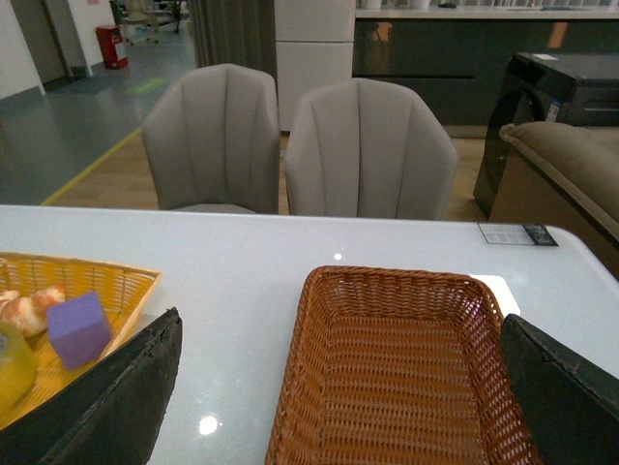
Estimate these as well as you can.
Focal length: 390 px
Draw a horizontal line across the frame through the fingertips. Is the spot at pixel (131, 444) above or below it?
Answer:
In the frame, the spot at pixel (131, 444) is below the fingertips.
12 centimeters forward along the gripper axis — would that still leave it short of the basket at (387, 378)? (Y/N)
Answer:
Y
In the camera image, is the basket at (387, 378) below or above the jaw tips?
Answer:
In the camera image, the basket at (387, 378) is below the jaw tips.
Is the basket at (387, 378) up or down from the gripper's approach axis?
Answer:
Move the gripper down.
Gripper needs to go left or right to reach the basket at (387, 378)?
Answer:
The answer is right.
